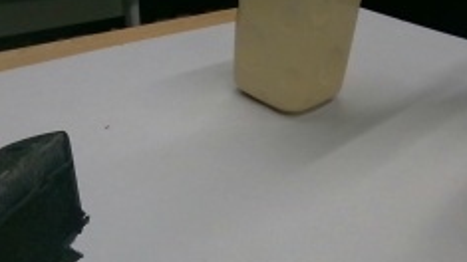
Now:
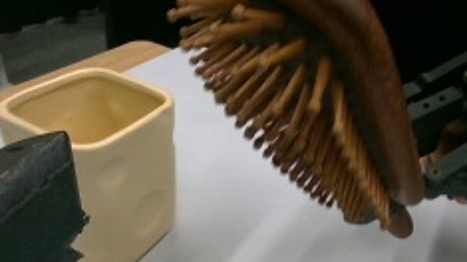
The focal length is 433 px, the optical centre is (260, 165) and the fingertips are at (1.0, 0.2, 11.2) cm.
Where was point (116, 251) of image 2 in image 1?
[301, 90]
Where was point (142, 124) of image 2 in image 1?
out of view
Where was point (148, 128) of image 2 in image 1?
out of view
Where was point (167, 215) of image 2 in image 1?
[340, 78]
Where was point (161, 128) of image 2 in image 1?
out of view
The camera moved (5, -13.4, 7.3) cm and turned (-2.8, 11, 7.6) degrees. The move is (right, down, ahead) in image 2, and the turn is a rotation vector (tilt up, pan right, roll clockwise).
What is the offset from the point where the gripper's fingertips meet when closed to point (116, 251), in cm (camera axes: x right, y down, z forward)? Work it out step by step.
Match in image 1: (301, 90)
Lens distortion: small
Corrected for the turn = (301, 90) rotated by (2.8, -11, -7.6) degrees = (206, 68)
Shift in y = 68 - 251 = -183 px
Pixels from centre = 68 - 165 = -97 px
Depth = (focal length * move down - pixels from centre * move ahead) / shift = (433 * (-13.4) - (-97) * 7.3) / (-183) = (-5802.2 - (-708.1)) / (-183) = -5094.1 / (-183) = 27.8 cm
Right of the camera = (x - centre x) * depth / focal length = (116 - 260) * 27.8 / 433 = -9.2 cm
Down from the camera = (y - centre y) * depth / focal length = (251 - 165) * 27.8 / 433 = 5.5 cm
From the fingertips = (right, down, depth) - fingertips = (-9.2, 5.5, 27.8) - (1.0, 0.2, 11.2) = (-10.2, 5.3, 16.6) cm
Between the fingers? no
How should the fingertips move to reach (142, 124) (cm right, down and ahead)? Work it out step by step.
Match in image 1: out of view, so can't triangulate
Depth ~ 24.5 cm
Right of the camera = (x - centre x) * depth / focal length = (142 - 260) * 24.5 / 433 = -6.7 cm
Down from the camera = (y - centre y) * depth / focal length = (124 - 165) * 24.5 / 433 = -2.3 cm
From the fingertips = (right, down, depth) - fingertips = (-6.7, -2.3, 24.5) - (1.0, 0.2, 11.2) = (-7.7, -2.5, 13.3) cm
Between the fingers? no
